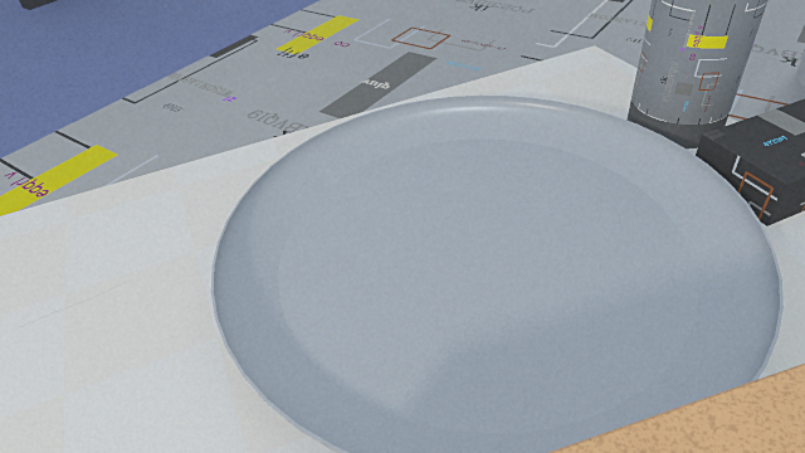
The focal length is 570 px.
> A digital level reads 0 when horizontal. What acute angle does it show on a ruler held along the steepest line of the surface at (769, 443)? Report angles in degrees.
0 degrees
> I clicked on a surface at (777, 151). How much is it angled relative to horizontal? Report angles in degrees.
0 degrees
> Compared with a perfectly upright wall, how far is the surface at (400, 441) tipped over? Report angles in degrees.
72 degrees
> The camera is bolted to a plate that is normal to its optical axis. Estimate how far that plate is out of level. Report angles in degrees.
49 degrees
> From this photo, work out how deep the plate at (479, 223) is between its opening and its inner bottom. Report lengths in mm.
14 millimeters
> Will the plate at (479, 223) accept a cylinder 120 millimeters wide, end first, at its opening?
yes
